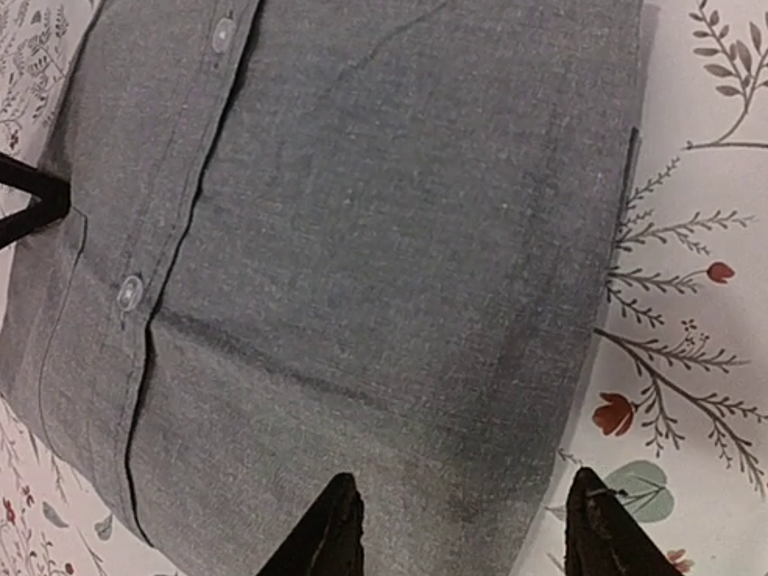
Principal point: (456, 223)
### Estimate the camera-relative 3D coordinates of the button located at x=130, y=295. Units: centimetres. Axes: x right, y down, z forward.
(-13.1, 2.9, 18.4)

